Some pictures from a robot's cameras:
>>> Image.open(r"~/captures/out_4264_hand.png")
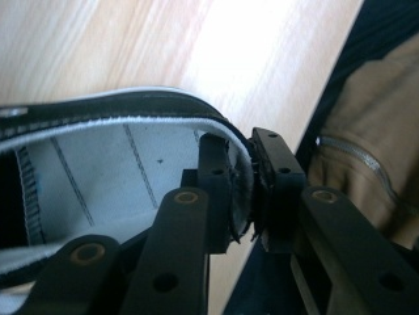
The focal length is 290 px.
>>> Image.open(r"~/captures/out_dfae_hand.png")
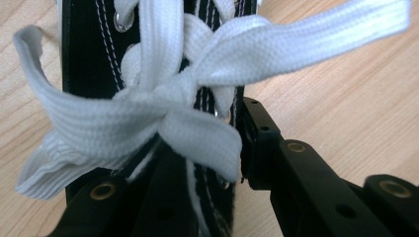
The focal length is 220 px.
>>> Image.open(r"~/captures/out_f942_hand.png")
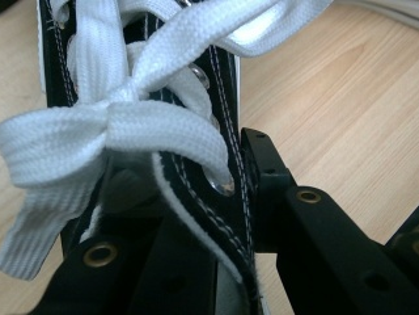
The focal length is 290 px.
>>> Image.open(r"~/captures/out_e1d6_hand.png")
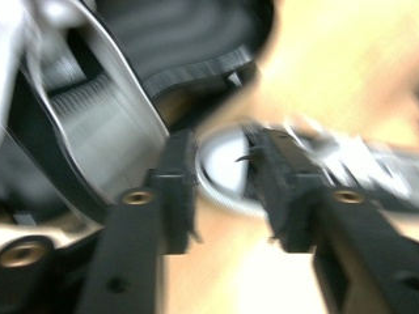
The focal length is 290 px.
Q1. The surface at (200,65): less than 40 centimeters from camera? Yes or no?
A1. Yes.

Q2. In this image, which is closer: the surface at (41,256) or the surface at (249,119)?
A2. surface at (41,256)

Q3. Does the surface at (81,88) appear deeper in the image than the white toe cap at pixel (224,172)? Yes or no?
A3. No.

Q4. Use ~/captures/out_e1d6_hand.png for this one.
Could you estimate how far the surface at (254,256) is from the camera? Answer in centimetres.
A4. 27.9

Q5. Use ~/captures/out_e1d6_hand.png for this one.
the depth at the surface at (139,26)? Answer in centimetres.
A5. 24.6

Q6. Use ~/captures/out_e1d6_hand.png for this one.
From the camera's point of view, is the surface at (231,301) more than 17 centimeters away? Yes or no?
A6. Yes.

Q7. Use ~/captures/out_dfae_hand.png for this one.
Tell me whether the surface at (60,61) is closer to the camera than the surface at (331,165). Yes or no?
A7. Yes.

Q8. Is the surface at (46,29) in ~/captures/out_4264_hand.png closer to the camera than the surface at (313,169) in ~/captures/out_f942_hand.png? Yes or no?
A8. Yes.

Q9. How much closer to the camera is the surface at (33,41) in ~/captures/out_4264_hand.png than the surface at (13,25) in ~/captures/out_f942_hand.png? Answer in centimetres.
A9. 5.7

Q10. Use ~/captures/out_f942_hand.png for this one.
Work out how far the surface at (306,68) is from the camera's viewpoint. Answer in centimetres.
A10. 21.2

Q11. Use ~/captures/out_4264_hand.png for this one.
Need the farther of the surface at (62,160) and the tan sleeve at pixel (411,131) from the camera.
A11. tan sleeve at pixel (411,131)

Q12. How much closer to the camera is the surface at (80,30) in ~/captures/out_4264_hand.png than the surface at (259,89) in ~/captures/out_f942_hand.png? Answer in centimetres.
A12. 7.5

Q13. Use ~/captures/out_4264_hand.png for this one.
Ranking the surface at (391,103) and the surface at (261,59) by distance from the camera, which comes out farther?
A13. surface at (391,103)

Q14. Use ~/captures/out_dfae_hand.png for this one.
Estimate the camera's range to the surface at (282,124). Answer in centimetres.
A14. 13.2

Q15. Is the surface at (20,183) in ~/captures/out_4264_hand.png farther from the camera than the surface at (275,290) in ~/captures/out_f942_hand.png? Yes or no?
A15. No.

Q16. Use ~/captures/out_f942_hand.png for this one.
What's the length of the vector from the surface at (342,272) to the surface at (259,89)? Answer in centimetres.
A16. 17.0

